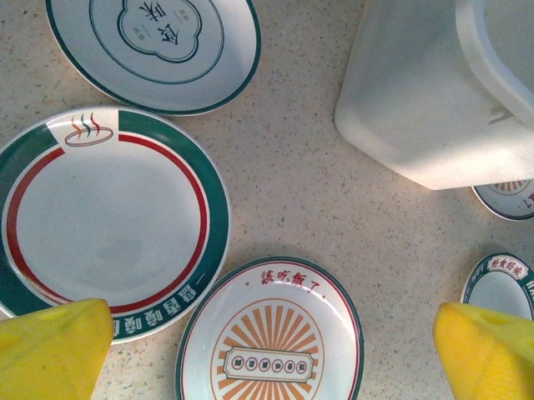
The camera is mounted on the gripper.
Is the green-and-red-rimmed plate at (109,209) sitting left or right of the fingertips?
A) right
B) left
B) left
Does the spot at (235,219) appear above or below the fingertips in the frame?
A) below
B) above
B) above
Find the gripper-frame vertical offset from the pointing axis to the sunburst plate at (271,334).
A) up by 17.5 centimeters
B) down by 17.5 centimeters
B) down by 17.5 centimeters
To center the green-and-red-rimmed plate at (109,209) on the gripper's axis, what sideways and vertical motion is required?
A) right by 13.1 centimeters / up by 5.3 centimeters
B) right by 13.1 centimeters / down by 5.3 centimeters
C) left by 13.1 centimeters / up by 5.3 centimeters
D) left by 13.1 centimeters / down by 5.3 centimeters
D) left by 13.1 centimeters / down by 5.3 centimeters
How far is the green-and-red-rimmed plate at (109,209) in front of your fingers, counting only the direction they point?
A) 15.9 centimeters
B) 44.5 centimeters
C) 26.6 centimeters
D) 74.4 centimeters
A) 15.9 centimeters
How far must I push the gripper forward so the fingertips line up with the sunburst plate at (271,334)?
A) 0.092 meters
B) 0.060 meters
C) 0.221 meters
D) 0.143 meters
D) 0.143 meters
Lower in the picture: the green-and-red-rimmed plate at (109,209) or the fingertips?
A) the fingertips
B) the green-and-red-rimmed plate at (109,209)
A) the fingertips
